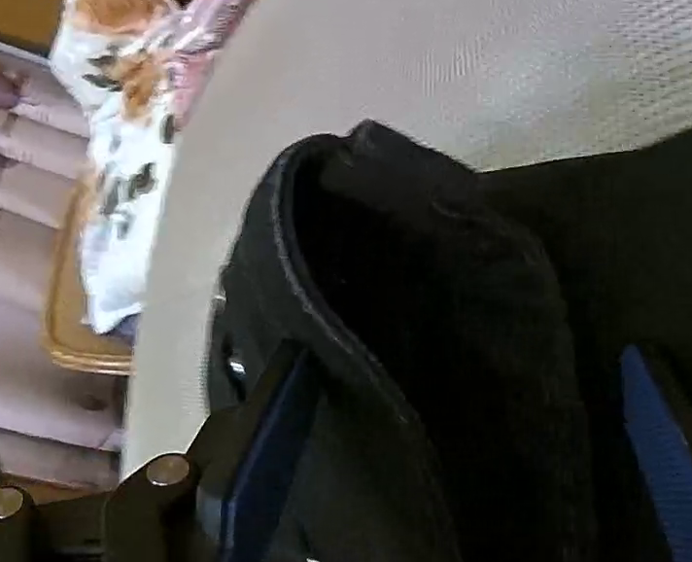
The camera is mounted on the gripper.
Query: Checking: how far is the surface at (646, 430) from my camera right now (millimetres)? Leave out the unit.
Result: 92
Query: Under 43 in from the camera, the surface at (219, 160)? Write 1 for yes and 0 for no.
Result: 1
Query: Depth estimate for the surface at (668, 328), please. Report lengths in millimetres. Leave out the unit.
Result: 110
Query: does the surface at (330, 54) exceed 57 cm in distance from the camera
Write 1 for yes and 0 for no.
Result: 0
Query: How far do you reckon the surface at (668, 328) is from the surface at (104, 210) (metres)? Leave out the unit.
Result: 1.012
